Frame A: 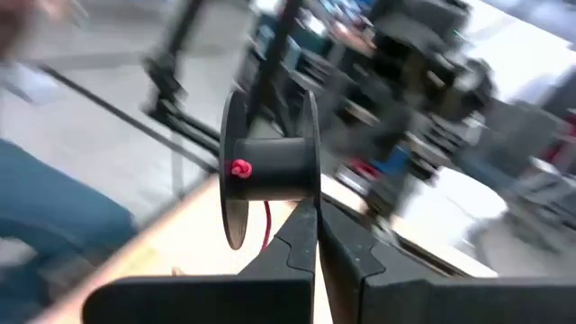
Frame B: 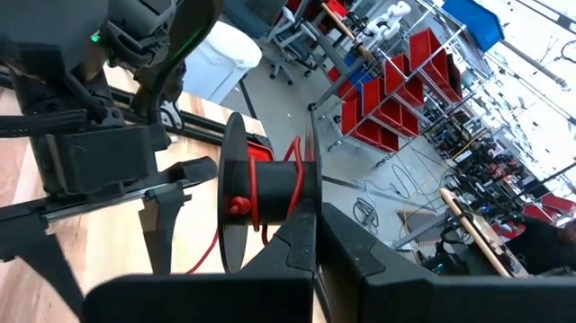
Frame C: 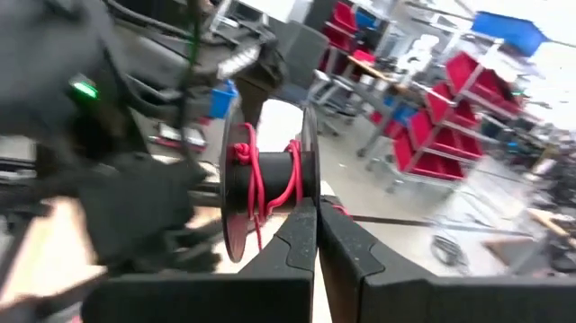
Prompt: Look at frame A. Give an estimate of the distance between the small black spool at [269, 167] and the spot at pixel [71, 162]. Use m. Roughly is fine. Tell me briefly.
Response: Approximately 1.8 m.

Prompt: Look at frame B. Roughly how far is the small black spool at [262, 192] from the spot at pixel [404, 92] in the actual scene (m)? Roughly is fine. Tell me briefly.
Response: Roughly 3.4 m in a straight line.

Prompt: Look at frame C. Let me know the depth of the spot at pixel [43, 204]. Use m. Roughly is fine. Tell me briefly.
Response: Roughly 0.5 m from the viewpoint.

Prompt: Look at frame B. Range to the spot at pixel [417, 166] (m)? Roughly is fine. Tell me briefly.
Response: Estimated at 5.0 m.

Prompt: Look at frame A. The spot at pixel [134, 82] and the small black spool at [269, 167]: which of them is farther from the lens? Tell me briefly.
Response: Looks like the spot at pixel [134, 82].

